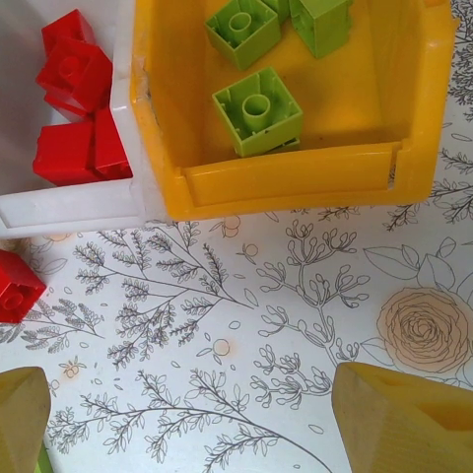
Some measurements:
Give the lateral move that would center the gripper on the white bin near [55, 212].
74 millimeters left
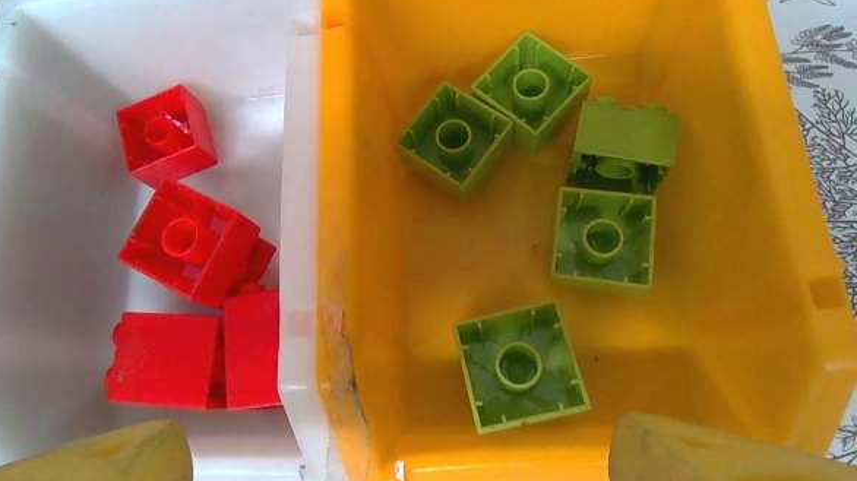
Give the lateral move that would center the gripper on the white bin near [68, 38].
121 millimeters left
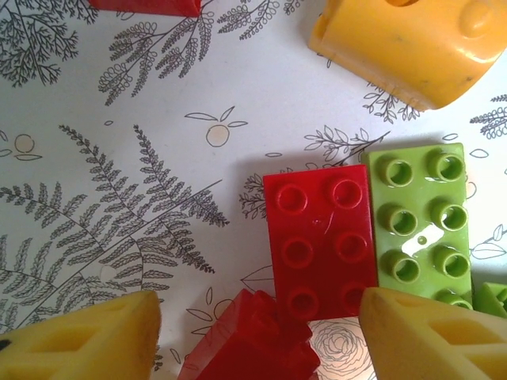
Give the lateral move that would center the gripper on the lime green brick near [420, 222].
53 millimeters right
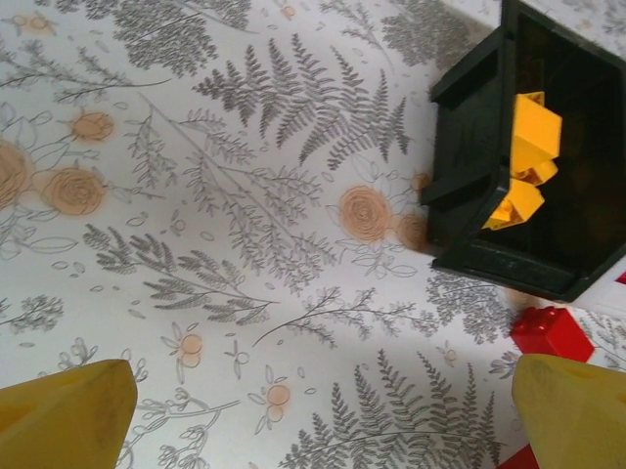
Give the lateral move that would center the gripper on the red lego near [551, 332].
161 millimeters right
